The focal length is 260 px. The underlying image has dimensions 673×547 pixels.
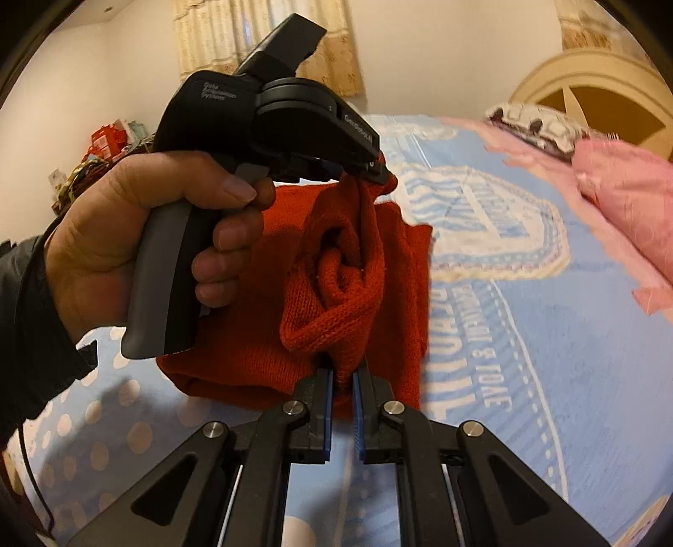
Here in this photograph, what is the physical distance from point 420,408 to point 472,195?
0.349m

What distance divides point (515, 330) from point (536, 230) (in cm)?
20.5

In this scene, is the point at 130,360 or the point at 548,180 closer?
the point at 130,360

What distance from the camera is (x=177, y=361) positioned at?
132 mm

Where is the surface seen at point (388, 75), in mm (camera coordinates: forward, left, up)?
(1447, -381, 1640)

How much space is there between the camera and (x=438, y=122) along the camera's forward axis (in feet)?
2.751

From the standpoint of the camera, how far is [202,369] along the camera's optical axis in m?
0.130

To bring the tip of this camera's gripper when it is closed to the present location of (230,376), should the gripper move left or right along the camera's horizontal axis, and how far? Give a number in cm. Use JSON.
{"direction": "left", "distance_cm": 6.0}

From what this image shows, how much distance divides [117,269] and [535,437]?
24.5 centimetres

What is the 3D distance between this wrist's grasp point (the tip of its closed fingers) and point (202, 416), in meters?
0.115

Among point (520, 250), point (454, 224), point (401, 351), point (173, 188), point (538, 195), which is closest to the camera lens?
point (173, 188)

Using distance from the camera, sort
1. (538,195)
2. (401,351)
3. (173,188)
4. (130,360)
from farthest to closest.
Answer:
(538,195) > (130,360) > (401,351) > (173,188)

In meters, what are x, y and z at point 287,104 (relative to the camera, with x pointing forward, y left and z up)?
(0.086, 0.022, 0.077)

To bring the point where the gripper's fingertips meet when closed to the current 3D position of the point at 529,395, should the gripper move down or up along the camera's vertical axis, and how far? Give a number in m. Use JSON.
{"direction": "down", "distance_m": 0.033}

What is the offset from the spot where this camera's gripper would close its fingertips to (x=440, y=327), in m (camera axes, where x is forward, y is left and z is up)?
(0.066, -0.080, 0.007)

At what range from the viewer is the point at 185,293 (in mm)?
106

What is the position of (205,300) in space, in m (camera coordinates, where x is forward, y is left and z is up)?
(0.113, 0.064, -0.005)

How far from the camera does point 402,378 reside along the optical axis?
0.141m

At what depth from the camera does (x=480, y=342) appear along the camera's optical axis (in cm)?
17.4

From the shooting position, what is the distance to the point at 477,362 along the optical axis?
0.160 meters

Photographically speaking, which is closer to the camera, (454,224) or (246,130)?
(246,130)

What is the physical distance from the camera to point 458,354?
0.556ft

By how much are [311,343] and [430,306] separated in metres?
0.152

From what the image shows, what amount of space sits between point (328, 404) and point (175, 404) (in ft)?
0.517

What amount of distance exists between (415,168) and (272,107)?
43.5 centimetres

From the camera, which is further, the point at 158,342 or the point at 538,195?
the point at 538,195

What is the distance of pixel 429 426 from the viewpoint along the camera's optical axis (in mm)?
65
